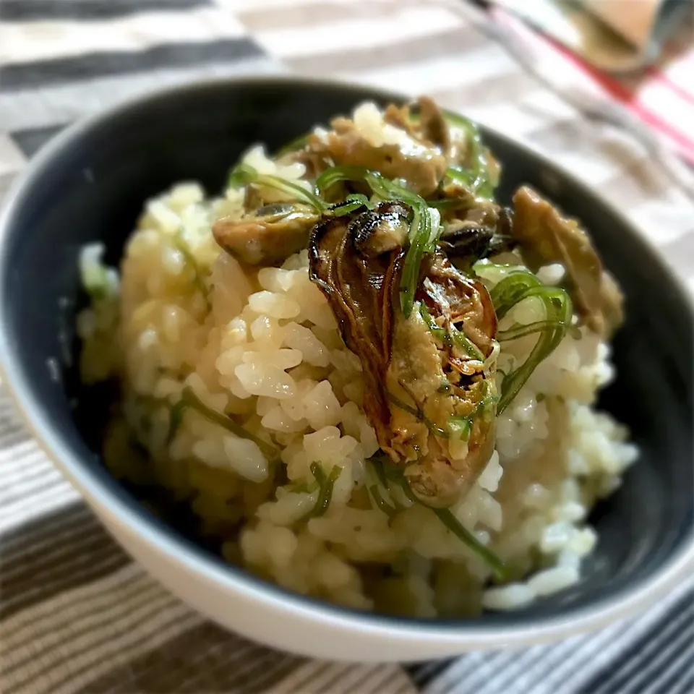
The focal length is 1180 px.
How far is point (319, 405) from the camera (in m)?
0.181
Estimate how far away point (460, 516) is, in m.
0.184
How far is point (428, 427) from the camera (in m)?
0.172
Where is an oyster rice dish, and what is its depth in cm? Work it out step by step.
Location: (368, 370)
Endpoints: (95, 244), (611, 491)
Span in the image = √((611 - 95)² + (491 - 244)²) = 572 px
True span ≈ 9.3 cm
Distance = focal length × true span / span in the image = 1180 × 9.3 / 572 = 19.2 cm
